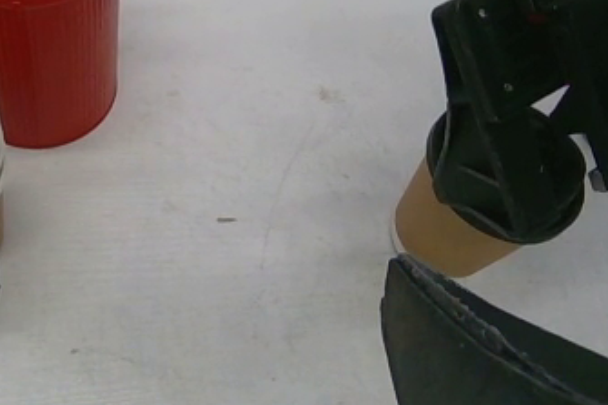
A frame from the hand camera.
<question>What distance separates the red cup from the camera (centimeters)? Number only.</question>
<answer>36.6</answer>
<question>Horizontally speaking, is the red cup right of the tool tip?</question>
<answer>no</answer>
